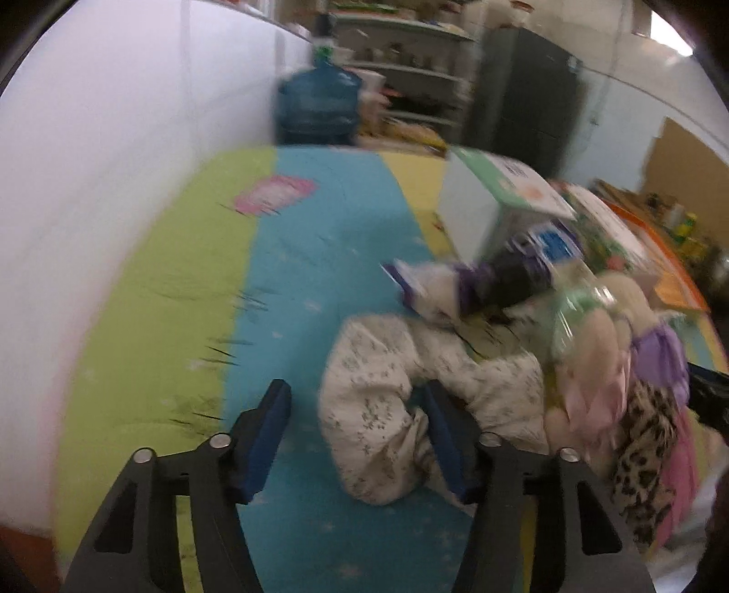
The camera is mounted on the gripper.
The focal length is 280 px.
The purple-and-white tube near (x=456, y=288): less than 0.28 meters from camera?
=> yes
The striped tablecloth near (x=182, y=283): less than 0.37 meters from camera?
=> yes
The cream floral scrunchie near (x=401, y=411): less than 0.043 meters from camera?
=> no
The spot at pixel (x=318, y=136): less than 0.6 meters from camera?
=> no
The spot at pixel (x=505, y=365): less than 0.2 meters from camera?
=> yes
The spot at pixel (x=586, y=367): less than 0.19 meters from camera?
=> yes
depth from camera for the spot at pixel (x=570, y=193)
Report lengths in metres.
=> 0.203 meters
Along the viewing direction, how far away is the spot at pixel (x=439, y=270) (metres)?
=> 0.133 meters
